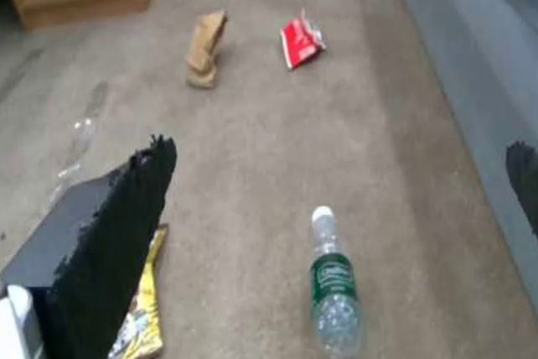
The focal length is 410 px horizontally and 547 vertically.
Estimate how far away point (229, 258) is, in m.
0.631
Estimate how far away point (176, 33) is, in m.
1.203
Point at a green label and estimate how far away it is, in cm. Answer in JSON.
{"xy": [332, 270], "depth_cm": 51.0}
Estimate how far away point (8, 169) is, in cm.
85.8
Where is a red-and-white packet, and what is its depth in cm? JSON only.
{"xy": [301, 38], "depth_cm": 102.9}
